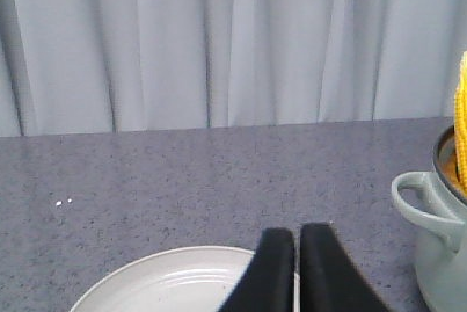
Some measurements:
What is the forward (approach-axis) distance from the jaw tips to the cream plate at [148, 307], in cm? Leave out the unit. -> 27.9
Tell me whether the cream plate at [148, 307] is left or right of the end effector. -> left
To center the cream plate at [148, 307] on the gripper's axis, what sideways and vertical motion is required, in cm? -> left by 11.3 / down by 24.1
